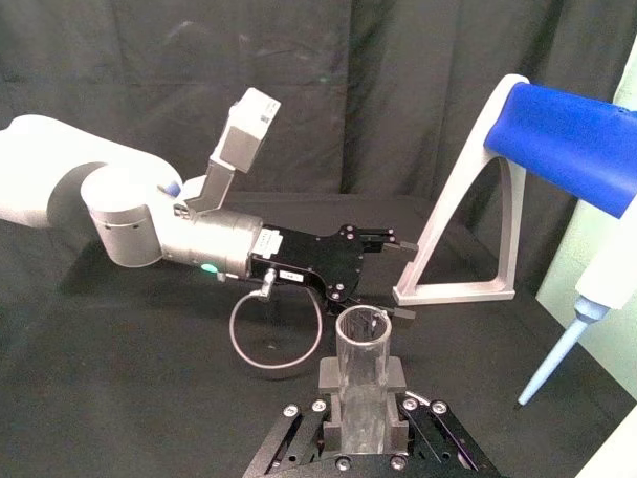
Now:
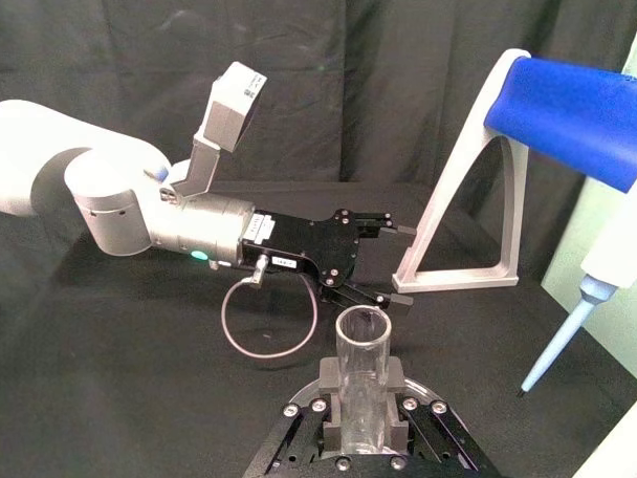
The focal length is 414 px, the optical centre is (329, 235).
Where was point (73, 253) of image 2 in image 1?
[80, 261]
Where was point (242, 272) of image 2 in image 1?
[250, 284]
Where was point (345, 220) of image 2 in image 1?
[349, 236]
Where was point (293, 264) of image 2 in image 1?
[300, 278]
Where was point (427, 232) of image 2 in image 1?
[428, 247]
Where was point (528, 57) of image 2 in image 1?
[526, 83]
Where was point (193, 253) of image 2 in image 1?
[203, 266]
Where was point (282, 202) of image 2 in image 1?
[285, 214]
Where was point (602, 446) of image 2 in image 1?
[595, 458]
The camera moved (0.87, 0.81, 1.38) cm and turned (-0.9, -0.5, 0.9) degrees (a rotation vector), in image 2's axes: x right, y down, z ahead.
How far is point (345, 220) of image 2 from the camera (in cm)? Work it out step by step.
Same point in image 1: (349, 236)
Lens distortion: small
With the camera's turn undone = (349, 236) rotated by (0.9, 0.5, -0.9) degrees = (353, 229)
Disparity in y = 229 − 220 = 9 px, too small to triangulate
Depth by eye ≈ 37.8 cm
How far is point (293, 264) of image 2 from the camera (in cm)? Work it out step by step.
Same point in image 1: (300, 278)
Lens distortion: small
With the camera's turn undone = (300, 278) rotated by (0.9, 0.5, -0.9) degrees = (304, 272)
Disparity in x = 304 − 293 = 11 px
Pixels from centre = 304 − 329 = -25 px
Depth = (focal length × move right − pixels from centre × move ahead) / disparity = (414 × 0.87 − (-25) × 1.38) / 11 = (360.18 − (-34.5)) / 11 = 394.68 / 11 = 35.9 cm
